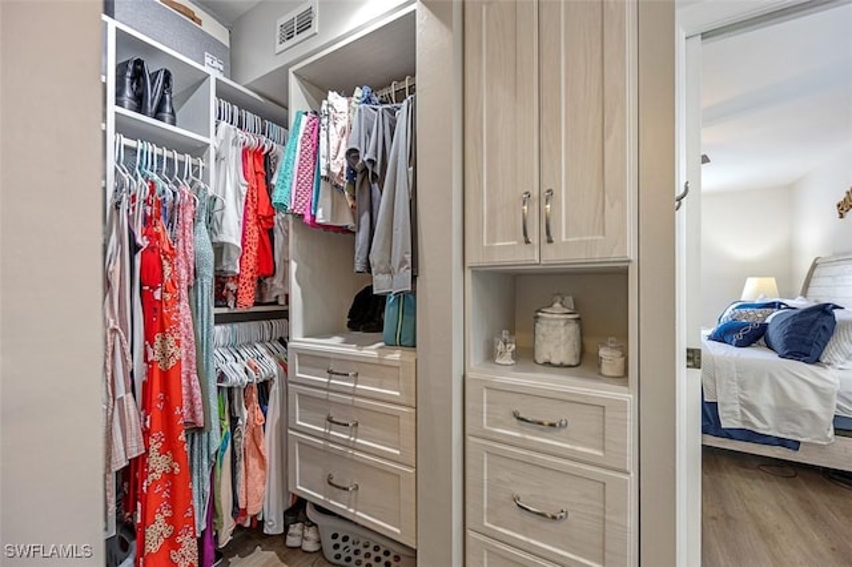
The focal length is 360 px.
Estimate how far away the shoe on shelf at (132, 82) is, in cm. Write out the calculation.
Edges: (133, 57), (131, 111)
Physical span ≈ 20.1 cm
Span in the image = √((133 - 131)² + (111 - 57)²) = 54 px
Distance = focal length × physical span / span in the image = 360 × 20.1 / 54 = 134.0 cm
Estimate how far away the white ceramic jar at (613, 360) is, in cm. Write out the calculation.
Edges: (611, 337), (611, 377)
Physical span ≈ 11.8 cm
Span in the image = 377 - 337 = 40 px
Distance = focal length × physical span / span in the image = 360 × 11.8 / 40 = 106.2 cm
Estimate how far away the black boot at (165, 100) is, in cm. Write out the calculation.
Edges: (160, 69), (165, 123)
Physical span ≈ 21.9 cm
Span in the image = √((165 - 160)² + (123 - 69)²) = 54 px
Distance = focal length × physical span / span in the image = 360 × 21.9 / 54 = 146.0 cm
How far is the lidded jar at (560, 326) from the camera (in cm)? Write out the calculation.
Edges: (557, 294), (557, 366)
Physical span ≈ 23.5 cm
Span in the image = 366 - 294 = 72 px
Distance = focal length × physical span / span in the image = 360 × 23.5 / 72 = 117.5 cm
